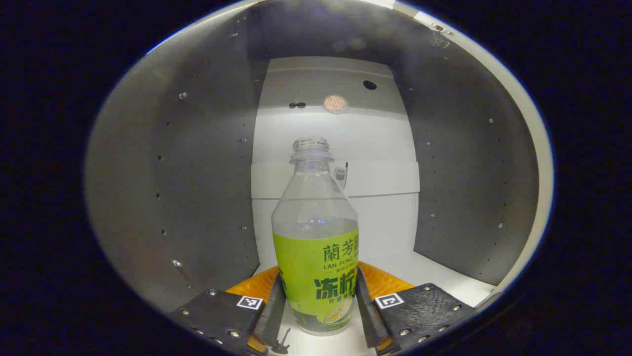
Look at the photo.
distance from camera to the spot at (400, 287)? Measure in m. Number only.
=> 0.070
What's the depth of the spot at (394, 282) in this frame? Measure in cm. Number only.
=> 7.8
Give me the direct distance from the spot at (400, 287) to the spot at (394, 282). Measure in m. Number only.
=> 0.008
